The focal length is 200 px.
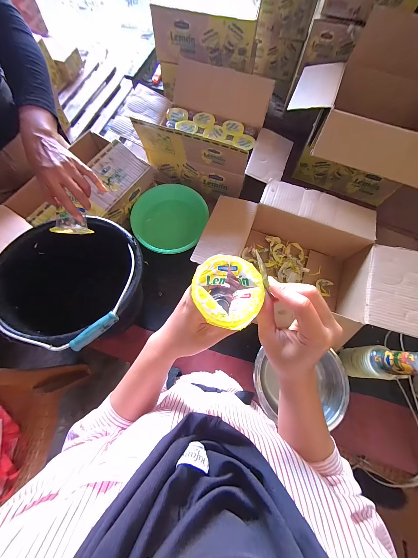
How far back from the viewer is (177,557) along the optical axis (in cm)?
12.4

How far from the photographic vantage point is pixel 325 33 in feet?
2.12

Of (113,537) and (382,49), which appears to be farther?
(382,49)

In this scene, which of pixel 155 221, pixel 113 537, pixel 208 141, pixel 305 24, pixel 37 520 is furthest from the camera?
pixel 305 24

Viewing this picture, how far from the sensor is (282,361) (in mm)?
201

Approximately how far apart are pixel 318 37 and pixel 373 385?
1083 millimetres

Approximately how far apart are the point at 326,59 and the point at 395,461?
3.981ft

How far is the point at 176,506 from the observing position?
160mm

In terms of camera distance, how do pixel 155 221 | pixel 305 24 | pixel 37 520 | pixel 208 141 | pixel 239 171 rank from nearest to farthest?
pixel 37 520
pixel 208 141
pixel 239 171
pixel 155 221
pixel 305 24

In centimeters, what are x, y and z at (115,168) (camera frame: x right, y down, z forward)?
(-26.8, -31.6, 58.4)

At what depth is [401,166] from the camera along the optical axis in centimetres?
49.6

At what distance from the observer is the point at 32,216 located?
0.51 metres

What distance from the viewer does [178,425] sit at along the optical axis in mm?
198

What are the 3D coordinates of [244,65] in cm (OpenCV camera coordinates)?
(12.3, -73.8, 71.0)

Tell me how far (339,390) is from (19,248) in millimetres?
785

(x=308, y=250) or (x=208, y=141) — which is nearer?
(x=208, y=141)

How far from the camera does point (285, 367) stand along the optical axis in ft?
0.68

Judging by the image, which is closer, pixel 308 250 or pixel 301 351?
pixel 301 351

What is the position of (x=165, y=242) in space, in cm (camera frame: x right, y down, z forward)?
(-15.1, -12.4, 70.6)

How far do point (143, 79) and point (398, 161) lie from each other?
1069 mm

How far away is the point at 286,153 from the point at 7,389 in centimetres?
135.6

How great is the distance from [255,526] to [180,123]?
3.051 feet

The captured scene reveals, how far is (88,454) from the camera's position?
0.718 feet
